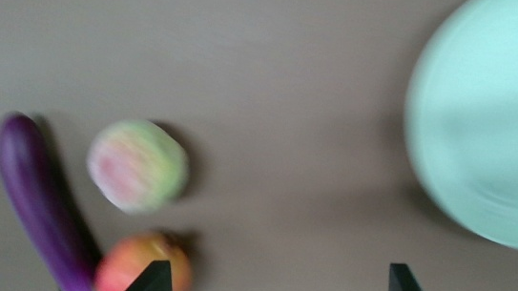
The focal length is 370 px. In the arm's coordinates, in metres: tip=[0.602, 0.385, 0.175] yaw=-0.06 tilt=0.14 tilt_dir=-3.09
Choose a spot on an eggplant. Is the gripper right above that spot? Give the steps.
Eggplant: at (43, 213)
Going straight down, the gripper lands at: (320, 173)
Offset right in the image: about -0.259 m
Offset up in the image: about -0.035 m
Image right, in the arm's axes = (cos(yaw), sin(yaw)) = (cos(-0.06), sin(-0.06)) = (0.998, -0.060)
Image up, in the arm's axes = (-sin(yaw), cos(yaw)) = (0.060, 0.998)
Move = offset right * image right + offset up * image up = -0.259 * (0.998, -0.060) + (-0.035) * (0.060, 0.998) = (-0.261, -0.019) m
New position = tip + move = (0.602, 0.385) + (-0.261, -0.019) = (0.341, 0.366) m
Length of the move = sqrt((-0.261)^2 + (-0.019)^2) = 0.262 m
Lined up (within 0.02 m)? 0.262 >= 0.02, so no
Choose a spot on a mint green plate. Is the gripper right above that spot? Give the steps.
Mint green plate: at (507, 108)
Going straight down, the gripper lands at: (320, 173)
Offset right in the image: about 0.162 m
Offset up in the image: about 0.062 m
Image right, in the arm's axes = (cos(yaw), sin(yaw)) = (cos(-0.06), sin(-0.06)) = (0.998, -0.060)
Image up, in the arm's axes = (-sin(yaw), cos(yaw)) = (0.060, 0.998)
Move = offset right * image right + offset up * image up = 0.162 * (0.998, -0.060) + 0.062 * (0.060, 0.998) = (0.165, 0.052) m
New position = tip + move = (0.602, 0.385) + (0.165, 0.052) = (0.767, 0.437) m
Length of the move = sqrt(0.165^2 + 0.052^2) = 0.173 m
Lined up (within 0.02 m)? 0.173 >= 0.02, so no
